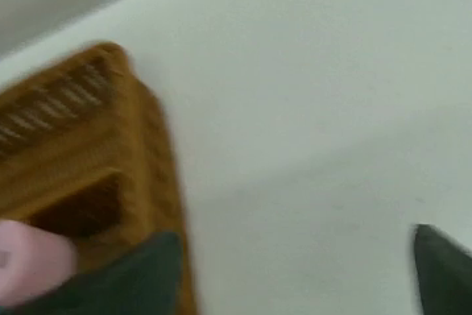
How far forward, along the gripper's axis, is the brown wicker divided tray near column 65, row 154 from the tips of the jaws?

222 millimeters

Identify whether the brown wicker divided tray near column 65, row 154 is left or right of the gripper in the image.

Left

